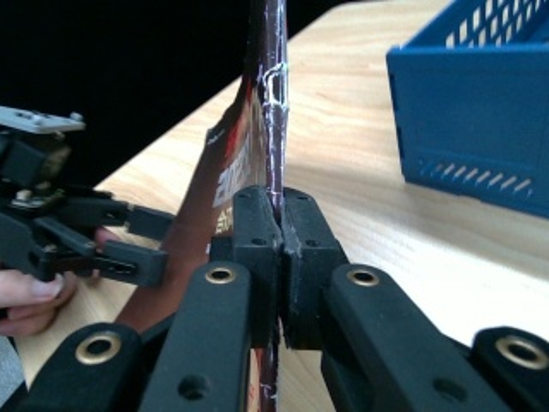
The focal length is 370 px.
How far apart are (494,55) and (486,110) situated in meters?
0.029

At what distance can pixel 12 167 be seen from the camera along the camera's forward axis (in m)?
0.221

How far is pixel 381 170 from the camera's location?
284mm

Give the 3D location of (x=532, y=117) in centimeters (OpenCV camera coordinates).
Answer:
(11.9, -4.1, 18.4)

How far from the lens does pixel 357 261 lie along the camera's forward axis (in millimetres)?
233

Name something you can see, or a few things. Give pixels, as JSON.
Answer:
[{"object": "magazine", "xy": [266, 103]}]

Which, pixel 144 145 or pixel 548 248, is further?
pixel 144 145

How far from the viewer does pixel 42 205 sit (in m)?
0.234

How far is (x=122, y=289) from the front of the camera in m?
0.280

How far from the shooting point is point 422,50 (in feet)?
0.644

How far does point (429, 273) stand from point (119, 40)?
1.118 meters

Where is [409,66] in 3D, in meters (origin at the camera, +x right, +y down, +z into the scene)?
(0.071, -0.074, 0.205)

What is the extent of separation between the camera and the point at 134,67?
1.102 m

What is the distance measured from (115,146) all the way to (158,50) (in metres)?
0.330

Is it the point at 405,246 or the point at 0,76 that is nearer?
the point at 405,246

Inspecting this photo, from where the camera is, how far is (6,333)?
0.264 meters

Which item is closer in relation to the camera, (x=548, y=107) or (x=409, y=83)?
(x=548, y=107)

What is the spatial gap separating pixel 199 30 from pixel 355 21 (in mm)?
852
